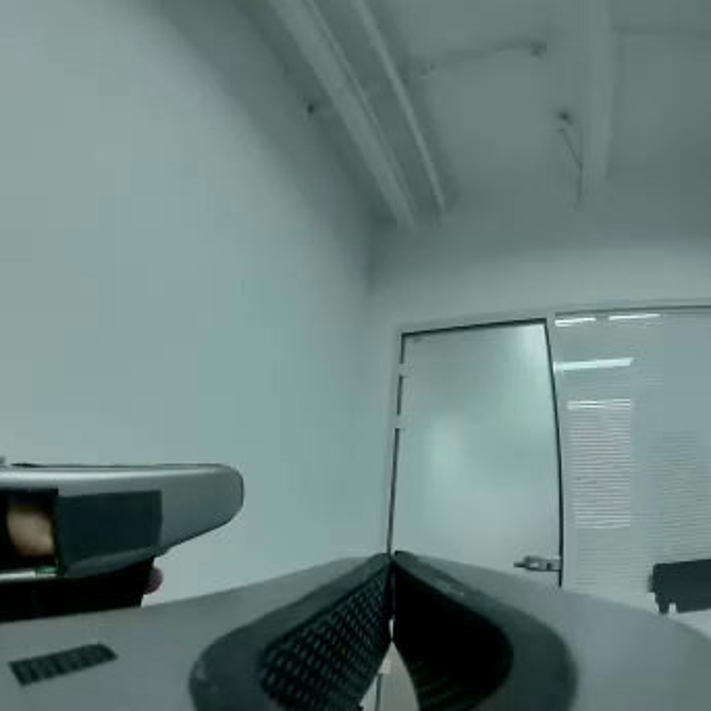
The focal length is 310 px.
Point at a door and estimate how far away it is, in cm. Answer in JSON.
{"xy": [475, 454], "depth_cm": 161.8}
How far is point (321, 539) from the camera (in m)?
1.455
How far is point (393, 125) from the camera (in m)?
1.715
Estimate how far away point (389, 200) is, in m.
2.031
